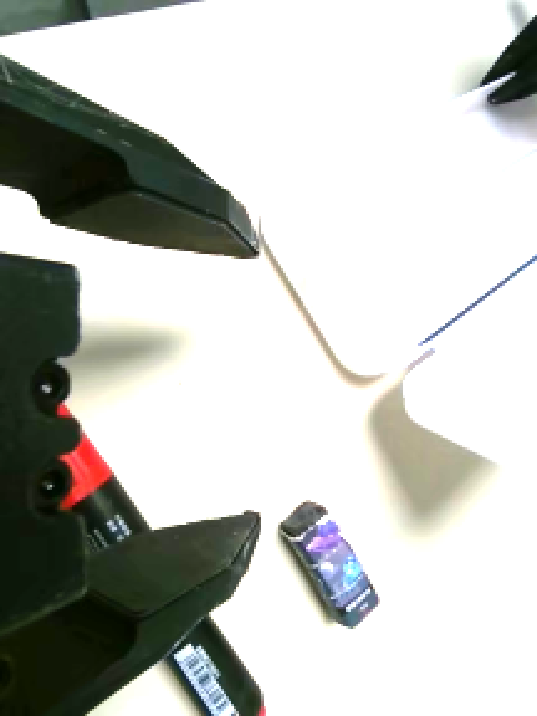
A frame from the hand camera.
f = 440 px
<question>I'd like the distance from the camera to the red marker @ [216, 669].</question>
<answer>14.0 centimeters</answer>
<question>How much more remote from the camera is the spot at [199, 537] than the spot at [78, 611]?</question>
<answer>2.8 centimeters</answer>
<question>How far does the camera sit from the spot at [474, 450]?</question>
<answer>14.5 centimeters</answer>
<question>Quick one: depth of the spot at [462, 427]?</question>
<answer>14.8 centimeters</answer>
